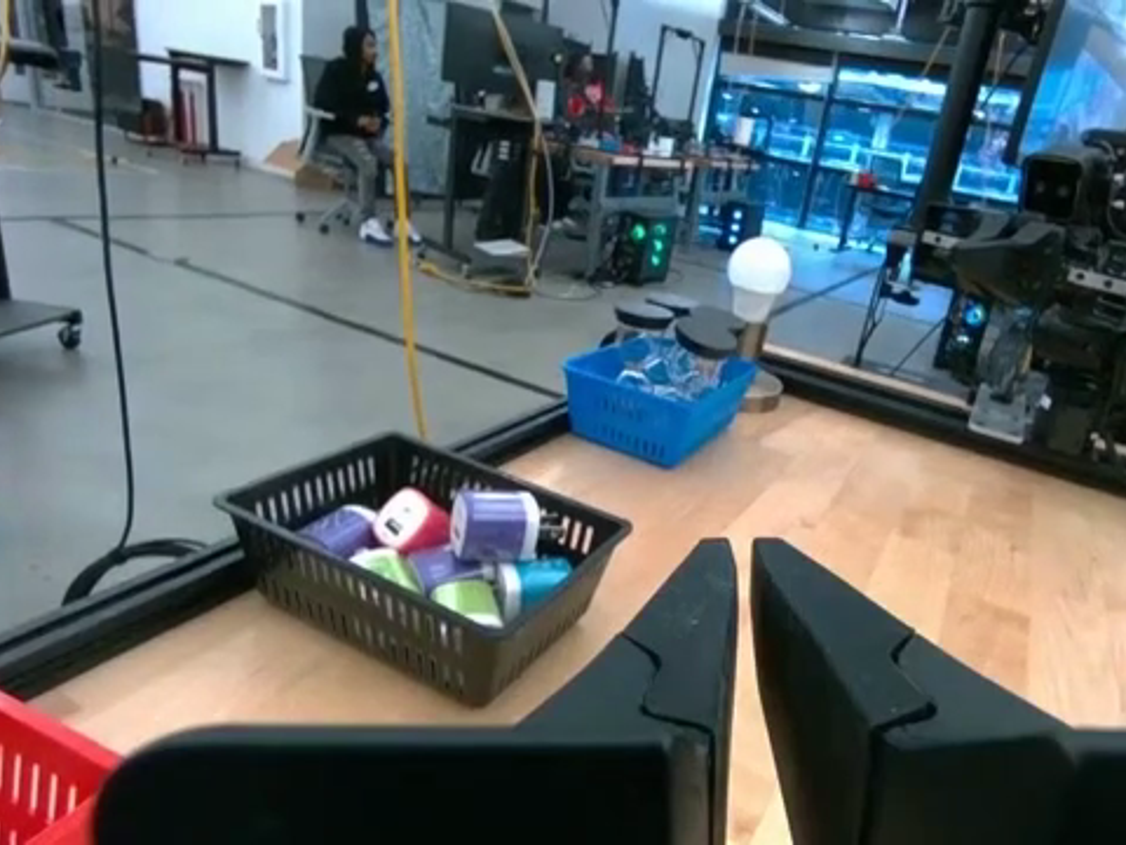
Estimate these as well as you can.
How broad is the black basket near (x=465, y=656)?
15.6 centimetres

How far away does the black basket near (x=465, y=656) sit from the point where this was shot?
29.7 centimetres

